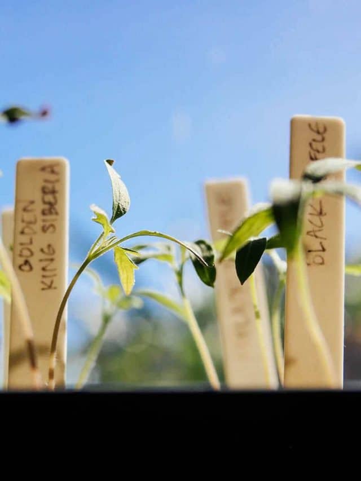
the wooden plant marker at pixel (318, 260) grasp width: 0.7 in
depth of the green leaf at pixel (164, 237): 10.4 in
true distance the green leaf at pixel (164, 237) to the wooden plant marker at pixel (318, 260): 2.3 in
